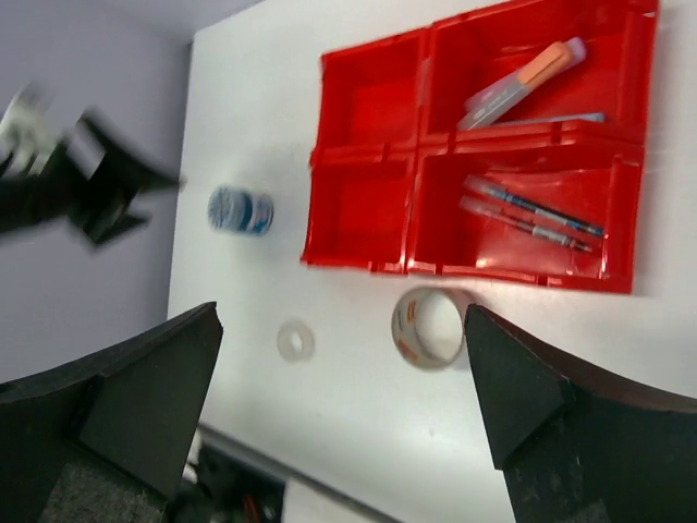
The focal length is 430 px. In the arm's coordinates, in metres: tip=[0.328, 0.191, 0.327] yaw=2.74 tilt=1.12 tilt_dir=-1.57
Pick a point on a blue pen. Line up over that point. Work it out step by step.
Blue pen: at (480, 185)
Spot straight below the gripper: (562, 308)
Offset right in the picture ≈ -0.071 m
Offset up in the picture ≈ 0.123 m
Picture right, in the arm's axes = (cos(yaw), sin(yaw)) = (cos(2.74), sin(2.74)) = (-0.920, 0.391)
Picture up, in the arm's axes = (-sin(yaw), cos(yaw)) = (-0.391, -0.920)
Move = offset right · picture right + offset up · picture up = -0.071 · (-0.920, 0.391) + 0.123 · (-0.391, -0.920) = (0.017, -0.141) m
New position = tip + move = (0.328, 0.191) + (0.017, -0.141) = (0.345, 0.050) m
Length of the move = √(0.017² + (-0.141)²) = 0.142 m
Already lined up (within 0.02 m)? 0.142 ≥ 0.02, so no
